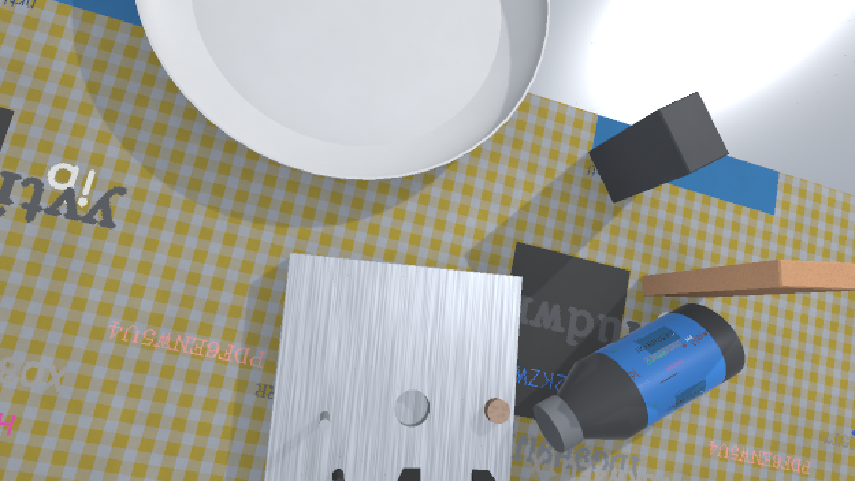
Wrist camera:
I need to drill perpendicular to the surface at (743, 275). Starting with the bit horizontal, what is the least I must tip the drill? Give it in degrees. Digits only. 0
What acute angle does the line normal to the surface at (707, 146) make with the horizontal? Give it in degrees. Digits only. 90
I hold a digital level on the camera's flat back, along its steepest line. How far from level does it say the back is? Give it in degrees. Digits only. 15
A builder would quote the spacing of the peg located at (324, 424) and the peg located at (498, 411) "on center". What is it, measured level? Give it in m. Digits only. 0.10
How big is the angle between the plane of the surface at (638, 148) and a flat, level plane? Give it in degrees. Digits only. 90
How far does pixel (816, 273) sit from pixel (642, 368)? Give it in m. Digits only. 0.09
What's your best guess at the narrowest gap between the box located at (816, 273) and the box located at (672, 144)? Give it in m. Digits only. 0.05
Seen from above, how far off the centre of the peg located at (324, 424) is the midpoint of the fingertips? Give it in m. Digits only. 0.03
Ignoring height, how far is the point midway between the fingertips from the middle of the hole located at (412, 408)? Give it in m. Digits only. 0.02
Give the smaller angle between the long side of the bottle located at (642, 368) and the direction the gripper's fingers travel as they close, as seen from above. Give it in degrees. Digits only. 26
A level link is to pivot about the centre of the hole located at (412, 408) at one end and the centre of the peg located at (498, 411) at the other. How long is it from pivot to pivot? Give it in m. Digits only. 0.05
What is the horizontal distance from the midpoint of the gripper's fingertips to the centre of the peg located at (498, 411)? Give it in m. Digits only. 0.07
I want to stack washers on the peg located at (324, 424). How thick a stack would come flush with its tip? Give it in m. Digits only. 0.02
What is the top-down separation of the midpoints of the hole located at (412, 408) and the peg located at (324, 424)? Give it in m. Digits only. 0.05
